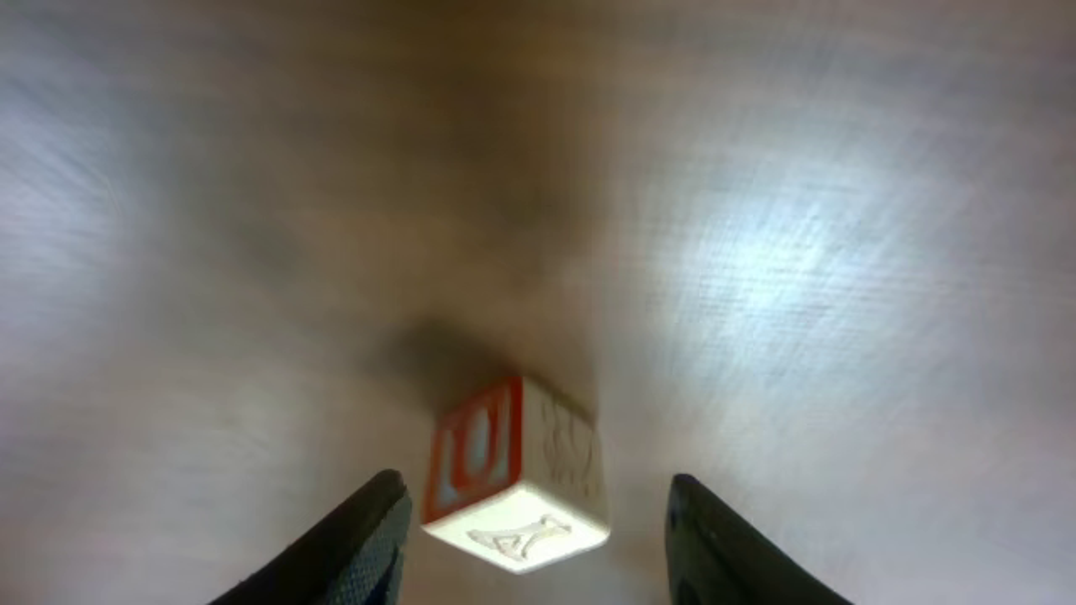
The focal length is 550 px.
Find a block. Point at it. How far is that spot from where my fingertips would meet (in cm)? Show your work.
Where the fingertips would meet: pixel (532, 501), depth ~ 9.5 cm
Block: pixel (513, 506), depth ~ 10.4 cm
Ahead = object depth - fingertip depth = 10.4 - 9.5 = 0.9 cm
Right of the fingertips ~ -0.4 cm
Down from the fingertips ~ 0.5 cm
Straight-line distance = sqrt(ahead**2 + right**2 + down**2) = sqrt(0.9**2 + (-0.4)**2 + 0.5**2) = 1.1 cm
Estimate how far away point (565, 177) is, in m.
0.092
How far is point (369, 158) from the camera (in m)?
0.090
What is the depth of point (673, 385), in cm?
12.9
